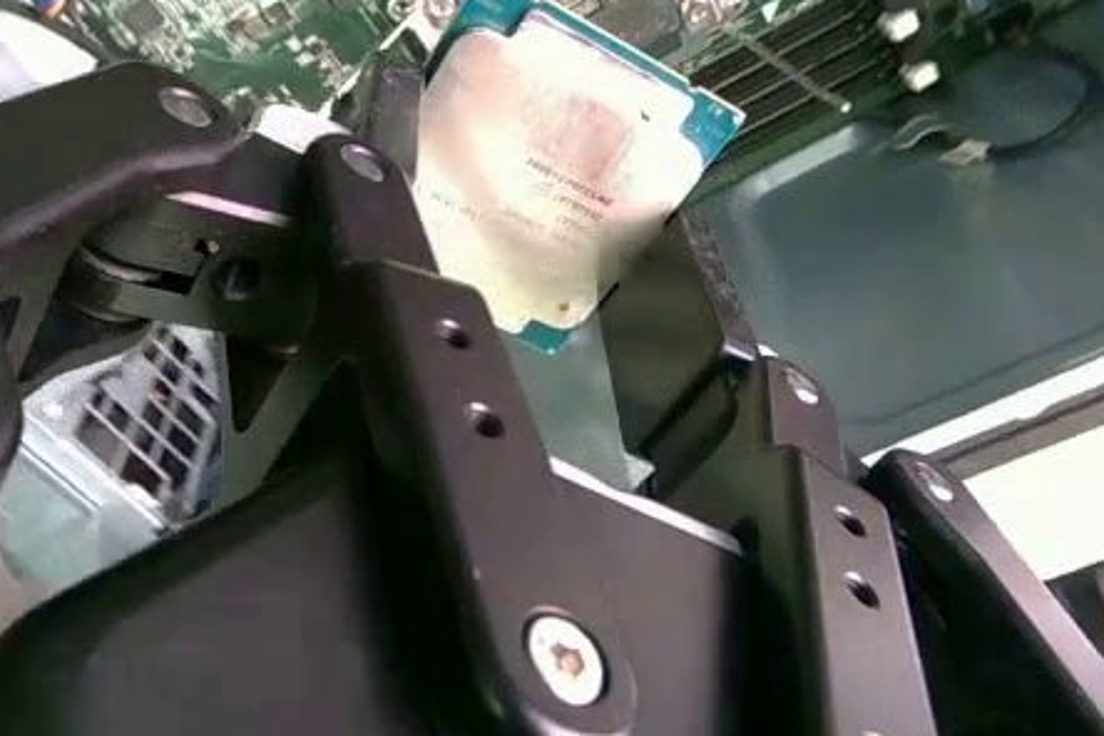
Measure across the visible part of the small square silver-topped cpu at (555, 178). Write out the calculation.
True span ≈ 4.3 cm
Endpoints: (419, 97), (650, 235)
Apparent span = √((650 - 419)² + (235 - 97)²) = 269 px
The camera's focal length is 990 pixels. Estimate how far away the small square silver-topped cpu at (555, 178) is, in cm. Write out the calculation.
Depth = focal length × true span / apparent span = 990 × 4.3 / 269 = 15.8 cm
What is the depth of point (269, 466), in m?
0.098
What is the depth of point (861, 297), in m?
0.288
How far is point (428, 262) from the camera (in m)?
0.104
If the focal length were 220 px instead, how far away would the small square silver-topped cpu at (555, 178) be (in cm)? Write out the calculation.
Depth = focal length × true span / apparent span = 220 × 4.3 / 269 = 3.5 cm
